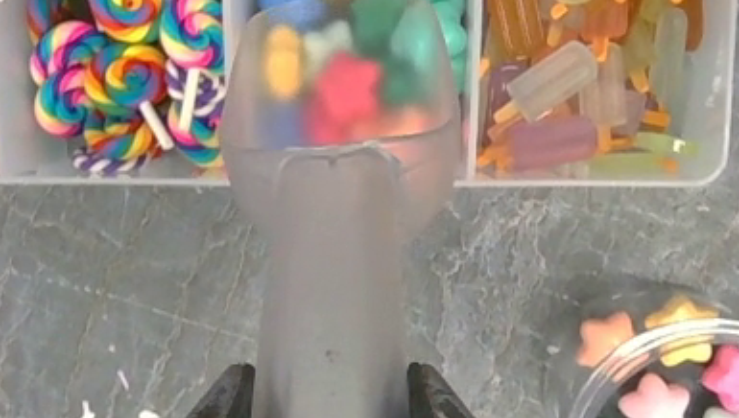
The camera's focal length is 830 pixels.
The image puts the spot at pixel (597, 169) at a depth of 259 millimetres.
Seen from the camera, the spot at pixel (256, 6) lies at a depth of 282 millimetres.
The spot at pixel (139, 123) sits 271 millimetres from the camera.
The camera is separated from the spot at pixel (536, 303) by 307 millimetres.
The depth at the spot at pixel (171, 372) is 316 millimetres.
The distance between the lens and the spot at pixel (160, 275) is 311 millimetres.
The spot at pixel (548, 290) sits 306 millimetres from the camera.
